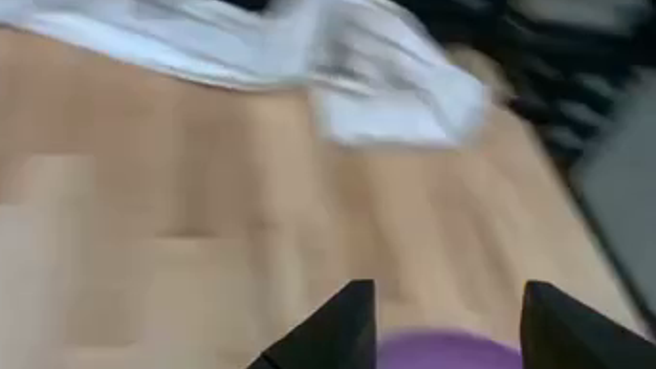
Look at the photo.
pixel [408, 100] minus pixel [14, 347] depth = 259mm
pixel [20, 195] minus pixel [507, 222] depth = -93mm
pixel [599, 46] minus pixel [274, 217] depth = 334mm
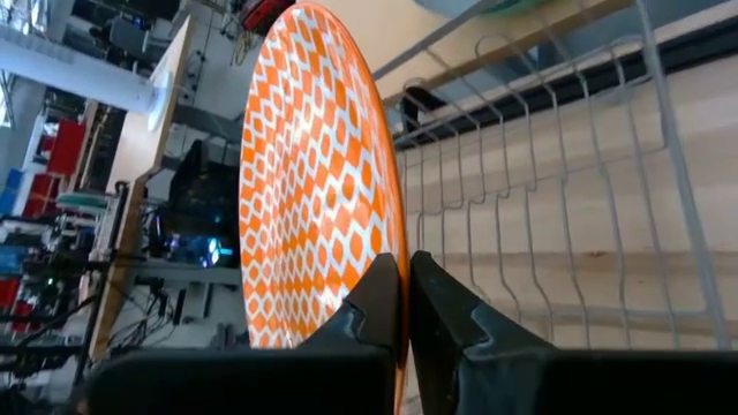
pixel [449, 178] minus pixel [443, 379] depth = 368mm
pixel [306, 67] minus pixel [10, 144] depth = -3014mm
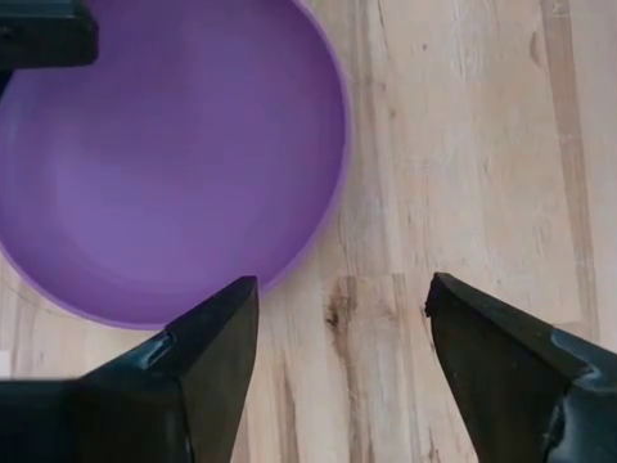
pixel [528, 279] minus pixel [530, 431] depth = 147mm
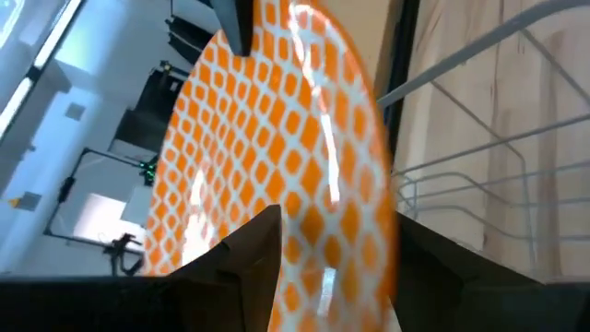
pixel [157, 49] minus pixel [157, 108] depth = 919mm
